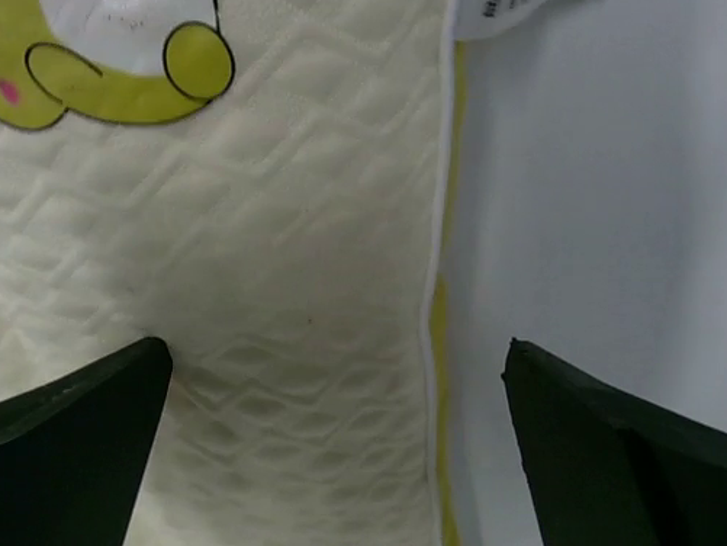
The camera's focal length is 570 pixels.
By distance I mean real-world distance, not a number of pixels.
Operator: From the spot at (x=48, y=304), how far is the spot at (x=399, y=113)?
Robot: The distance is about 9.7 cm.
Operator: Camera-to-spot at (x=48, y=304) range?
Robot: Its depth is about 13.8 cm.
Operator: Depth ordering question: the spot at (x=653, y=432) in front of the spot at (x=399, y=113) relative to the camera?
Robot: yes
Operator: does the spot at (x=140, y=461) sit further than 6 cm away from the lens
Robot: yes
Operator: Can you tell how far the spot at (x=723, y=163) is from the camera?
Robot: Maybe 17.0 cm.
Operator: depth check: the spot at (x=244, y=18) beyond the spot at (x=334, y=436)?
Robot: no
Operator: Based on this photo, what's the distance between the spot at (x=334, y=436) and the spot at (x=244, y=18)?
Robot: Looks like 10.7 cm.
Operator: How far is the spot at (x=723, y=163) away from the spot at (x=140, y=461)?
Robot: They're about 18.3 cm apart.
